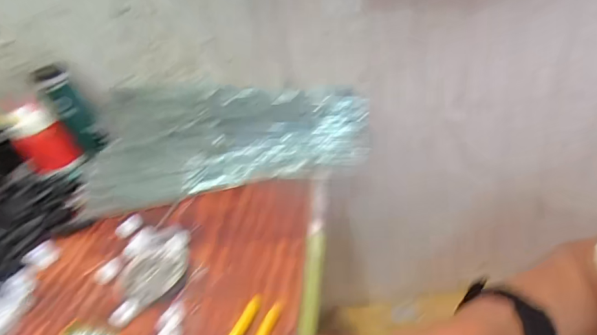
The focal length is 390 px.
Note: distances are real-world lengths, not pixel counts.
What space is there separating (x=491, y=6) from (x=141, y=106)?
631 mm

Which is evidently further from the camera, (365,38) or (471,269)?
(471,269)

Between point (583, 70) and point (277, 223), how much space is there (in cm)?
56.8

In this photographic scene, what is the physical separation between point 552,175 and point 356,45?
50.1 centimetres

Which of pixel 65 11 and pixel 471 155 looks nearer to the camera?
pixel 65 11

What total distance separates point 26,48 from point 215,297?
2.138 ft

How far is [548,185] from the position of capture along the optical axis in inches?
32.42

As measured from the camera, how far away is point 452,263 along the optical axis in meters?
1.005

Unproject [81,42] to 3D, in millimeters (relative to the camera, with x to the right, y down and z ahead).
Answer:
(-406, -234, 723)

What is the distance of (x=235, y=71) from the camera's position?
76.6 centimetres

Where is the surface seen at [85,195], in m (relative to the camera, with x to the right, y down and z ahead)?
(-0.354, 0.046, 0.643)

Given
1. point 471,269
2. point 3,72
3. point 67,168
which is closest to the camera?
point 67,168

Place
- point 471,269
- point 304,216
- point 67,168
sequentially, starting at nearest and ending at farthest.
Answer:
point 304,216 → point 67,168 → point 471,269

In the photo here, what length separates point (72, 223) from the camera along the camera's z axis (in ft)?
1.962

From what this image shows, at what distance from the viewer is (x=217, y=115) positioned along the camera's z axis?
2.238ft

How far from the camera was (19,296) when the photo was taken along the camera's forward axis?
50.3 centimetres

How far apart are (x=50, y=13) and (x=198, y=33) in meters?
0.266

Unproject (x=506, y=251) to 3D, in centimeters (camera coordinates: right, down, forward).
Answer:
(51.7, 20.9, 95.8)

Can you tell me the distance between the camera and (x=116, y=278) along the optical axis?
0.496 metres

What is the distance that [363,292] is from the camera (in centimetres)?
107.0

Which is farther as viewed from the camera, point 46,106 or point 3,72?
point 3,72

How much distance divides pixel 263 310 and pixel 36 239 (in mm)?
391

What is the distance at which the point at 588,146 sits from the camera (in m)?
0.745
